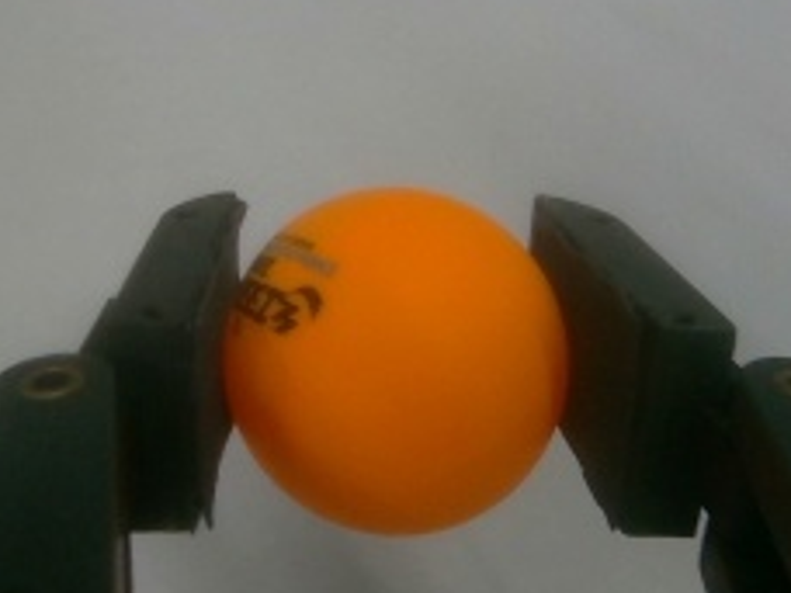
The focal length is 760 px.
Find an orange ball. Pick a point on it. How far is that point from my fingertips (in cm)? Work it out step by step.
Where the fingertips would meet: at (374, 244), depth: about 11.2 cm
Orange ball: at (393, 341), depth: about 7.5 cm
Ahead = object depth - fingertip depth = 7.5 - 11.2 = -3.7 cm
Right of the fingertips: about -0.1 cm
Down from the fingertips: about 0.7 cm
Straight-line distance = sqrt(ahead^2 + right^2 + down^2) = sqrt((-3.7)^2 + (-0.1)^2 + 0.7^2) = 3.8 cm
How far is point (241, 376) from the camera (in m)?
0.080
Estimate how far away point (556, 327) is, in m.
0.083
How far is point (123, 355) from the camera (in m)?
0.070
